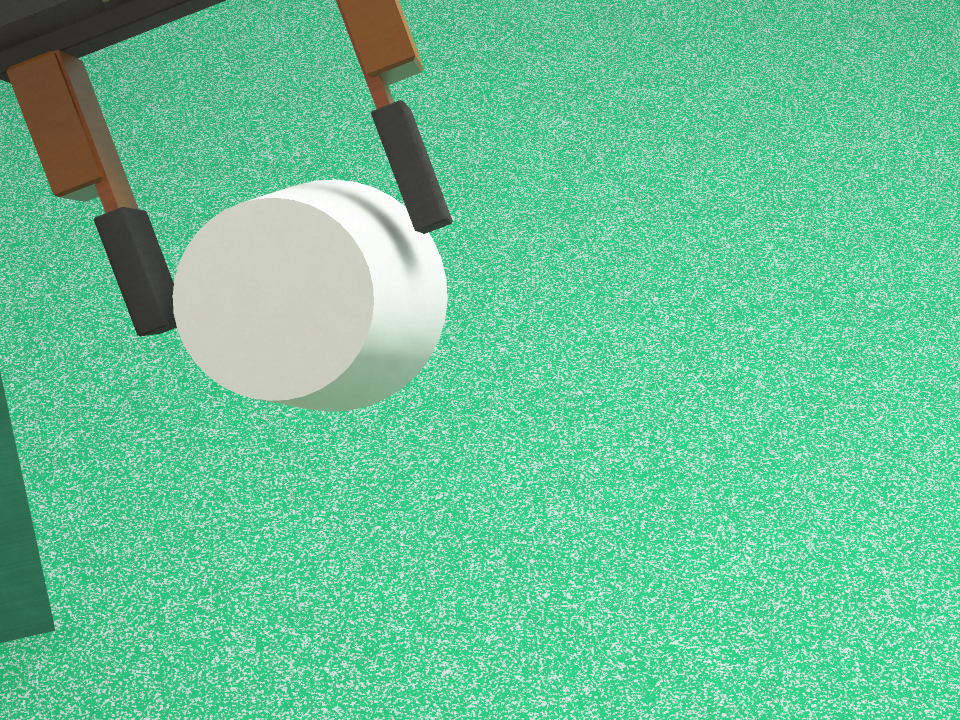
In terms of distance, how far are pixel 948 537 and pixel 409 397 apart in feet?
2.21

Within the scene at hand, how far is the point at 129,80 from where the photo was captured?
8.975 ft

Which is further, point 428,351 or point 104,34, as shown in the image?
point 428,351

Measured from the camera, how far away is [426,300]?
466 mm

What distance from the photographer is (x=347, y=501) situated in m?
1.92

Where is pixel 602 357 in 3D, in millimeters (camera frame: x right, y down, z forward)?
(160, -3, 2142)

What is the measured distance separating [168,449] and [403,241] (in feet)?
5.18

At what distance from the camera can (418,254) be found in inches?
18.38

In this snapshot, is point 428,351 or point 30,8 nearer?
point 30,8

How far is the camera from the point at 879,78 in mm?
2768

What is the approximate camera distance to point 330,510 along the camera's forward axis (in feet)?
6.25

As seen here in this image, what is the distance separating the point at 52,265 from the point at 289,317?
1980 mm

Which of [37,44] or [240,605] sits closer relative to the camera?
[37,44]

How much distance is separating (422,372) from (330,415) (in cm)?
14.3

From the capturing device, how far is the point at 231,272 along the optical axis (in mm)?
401

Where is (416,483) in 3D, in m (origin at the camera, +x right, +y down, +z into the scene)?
(-0.075, 0.147, 1.942)

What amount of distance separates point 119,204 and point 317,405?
76 millimetres

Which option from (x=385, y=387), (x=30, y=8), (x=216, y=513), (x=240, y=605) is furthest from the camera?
(x=216, y=513)

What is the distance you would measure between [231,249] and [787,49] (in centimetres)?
257.2

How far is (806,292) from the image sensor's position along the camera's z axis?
2.26 metres

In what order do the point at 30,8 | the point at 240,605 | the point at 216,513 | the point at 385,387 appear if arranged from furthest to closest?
the point at 216,513, the point at 240,605, the point at 385,387, the point at 30,8

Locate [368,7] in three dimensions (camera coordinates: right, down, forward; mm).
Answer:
(-30, -93, 433)

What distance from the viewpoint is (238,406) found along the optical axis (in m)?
2.05
